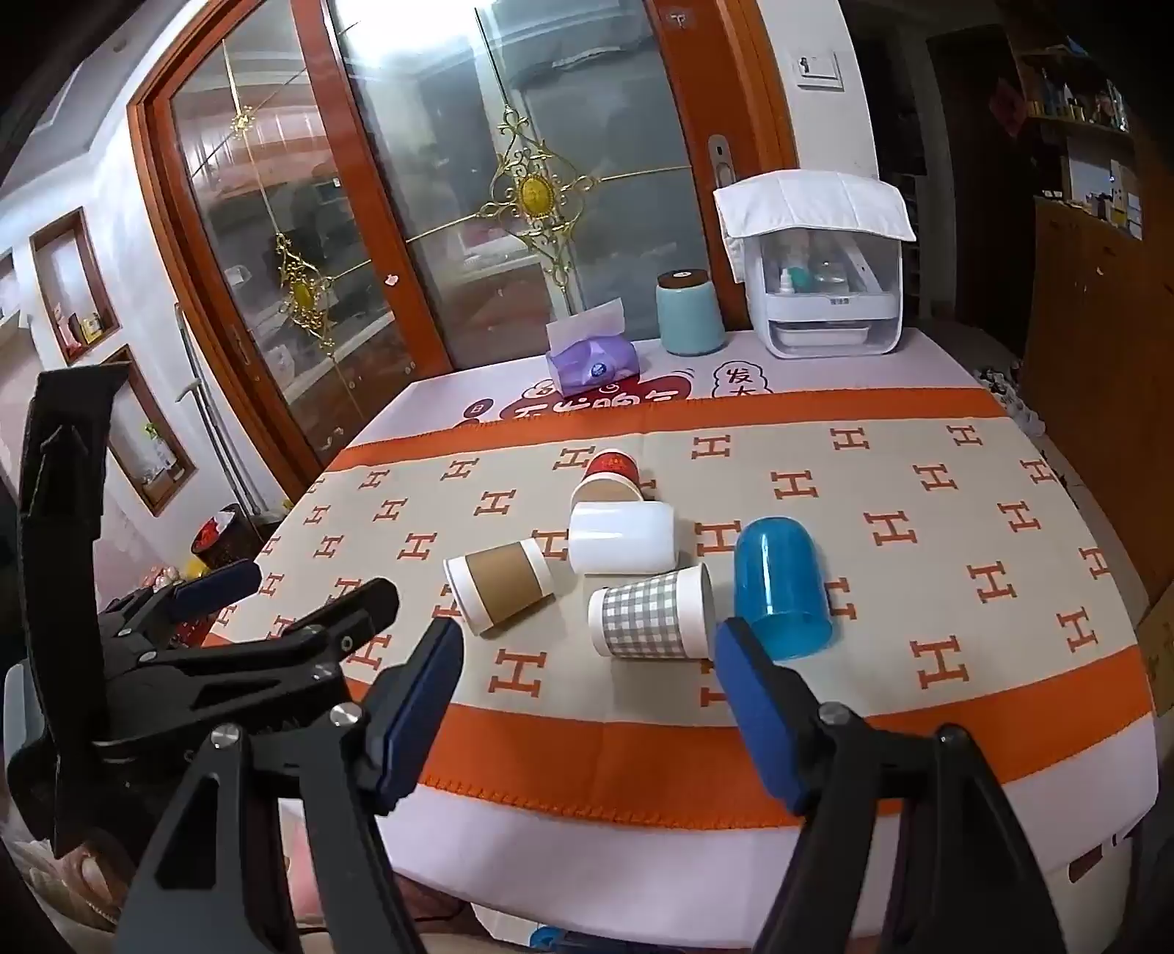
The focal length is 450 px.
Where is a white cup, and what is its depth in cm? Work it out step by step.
Pixel: (613, 538)
Endpoints: (569, 538), (674, 538)
Apparent span = 674 − 569 = 105 px
Real span ≈ 9.0 cm
Distance = focal length × real span / apparent span = 450 × 9.0 / 105 = 38.6 cm
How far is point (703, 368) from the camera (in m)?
0.676
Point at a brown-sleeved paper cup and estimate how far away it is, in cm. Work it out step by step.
Pixel: (495, 584)
Endpoints: (456, 600), (545, 561)
Apparent span = √((545 − 456)² + (600 − 561)²) = 97 px
Real span ≈ 8.2 cm
Distance = focal length × real span / apparent span = 450 × 8.2 / 97 = 38.0 cm
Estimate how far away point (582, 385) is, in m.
0.688
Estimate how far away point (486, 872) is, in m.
0.227
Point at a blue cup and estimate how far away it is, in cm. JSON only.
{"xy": [780, 597], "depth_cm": 27.7}
